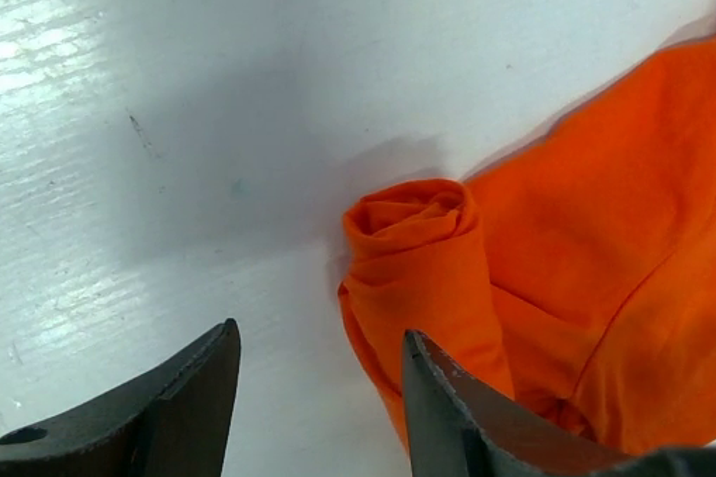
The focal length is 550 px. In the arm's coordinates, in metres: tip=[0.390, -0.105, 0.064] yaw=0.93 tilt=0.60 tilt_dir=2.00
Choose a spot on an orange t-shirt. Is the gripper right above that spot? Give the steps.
Orange t-shirt: pixel (606, 276)
Where the gripper would land: (280, 274)
Gap right in the image ≈ 0.132 m
Gap up in the image ≈ -0.010 m
Image right, in the arm's axes = (cos(yaw), sin(yaw)) = (cos(0.93), sin(0.93)) = (0.598, 0.802)
Image up, in the arm's axes = (-sin(yaw), cos(yaw)) = (-0.802, 0.598)
Move = gap right × image right + gap up × image up = 0.132 × (0.598, 0.802) + (-0.010) × (-0.802, 0.598) = (0.087, 0.100) m
Goal = tip + move = (0.390, -0.105) + (0.087, 0.100) = (0.477, -0.005) m
Length of the move = √(0.087² + 0.100²) = 0.133 m
Lined up (within 0.02 m)? 0.133 ≥ 0.02, so no
